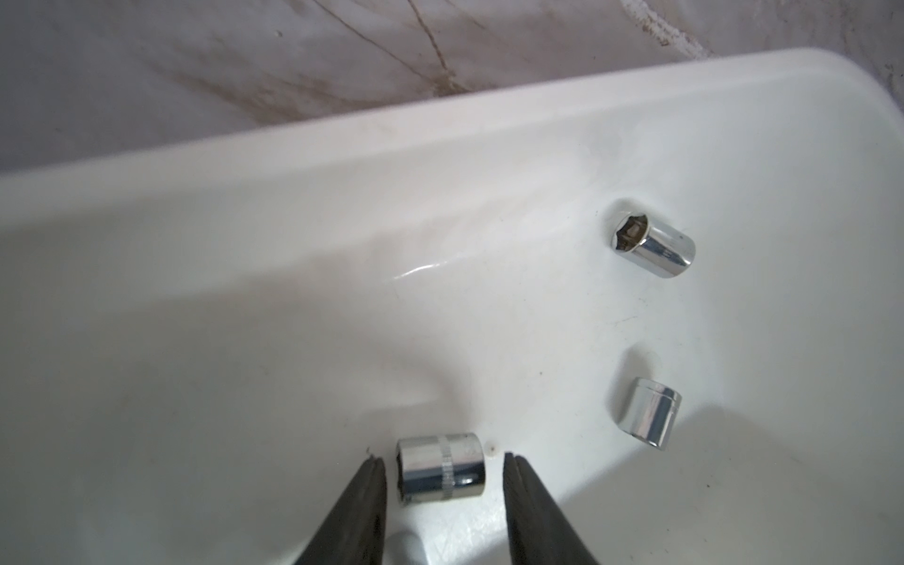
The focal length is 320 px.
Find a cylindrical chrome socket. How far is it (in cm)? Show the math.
Pixel: (440, 462)
Endpoints: (398, 472), (484, 462)
Span in pixels = sqrt((484 - 398)**2 + (472 - 462)**2) = 87 px
True span ~ 2.6 cm
Depth = focal length * true span / span in pixels = 320 * 2.6 / 87 = 9.6 cm
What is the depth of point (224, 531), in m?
0.089
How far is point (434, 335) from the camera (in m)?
0.107
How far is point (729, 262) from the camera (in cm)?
12.3
